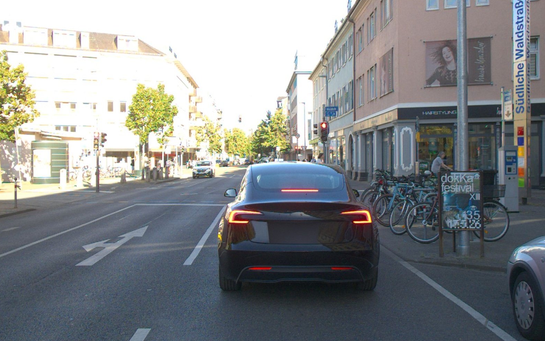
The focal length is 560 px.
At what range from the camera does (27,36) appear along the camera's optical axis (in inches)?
3063

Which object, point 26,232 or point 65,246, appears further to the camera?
point 26,232

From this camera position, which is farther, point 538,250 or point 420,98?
point 420,98

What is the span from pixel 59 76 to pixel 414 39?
63.6m

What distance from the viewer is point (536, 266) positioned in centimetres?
478

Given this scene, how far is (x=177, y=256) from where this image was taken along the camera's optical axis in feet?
29.0

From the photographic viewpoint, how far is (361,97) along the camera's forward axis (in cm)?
3806

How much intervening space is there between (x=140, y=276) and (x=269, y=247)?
2391mm

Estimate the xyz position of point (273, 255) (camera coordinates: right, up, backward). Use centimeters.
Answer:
(1, -83, -577)

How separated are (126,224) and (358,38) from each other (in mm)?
28712

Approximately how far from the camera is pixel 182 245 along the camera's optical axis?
9.95 m

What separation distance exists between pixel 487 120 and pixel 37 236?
21.0 m

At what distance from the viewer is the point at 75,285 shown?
6.93 meters

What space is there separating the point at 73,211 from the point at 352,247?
46.5 feet

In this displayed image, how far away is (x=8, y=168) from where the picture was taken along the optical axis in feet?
133

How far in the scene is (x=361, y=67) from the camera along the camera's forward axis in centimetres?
3688

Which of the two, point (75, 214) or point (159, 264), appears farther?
point (75, 214)

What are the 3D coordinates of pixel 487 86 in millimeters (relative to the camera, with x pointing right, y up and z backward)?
(10077, 3729, -25982)

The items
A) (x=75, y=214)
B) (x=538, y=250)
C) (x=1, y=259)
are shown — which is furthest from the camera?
(x=75, y=214)

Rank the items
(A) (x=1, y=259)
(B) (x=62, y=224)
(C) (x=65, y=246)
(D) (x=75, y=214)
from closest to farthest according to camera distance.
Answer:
(A) (x=1, y=259) → (C) (x=65, y=246) → (B) (x=62, y=224) → (D) (x=75, y=214)

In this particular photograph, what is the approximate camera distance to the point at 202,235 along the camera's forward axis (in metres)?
11.2

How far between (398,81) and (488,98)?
4.21 meters

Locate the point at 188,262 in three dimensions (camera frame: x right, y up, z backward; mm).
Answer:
(-1263, -1313, -8459)
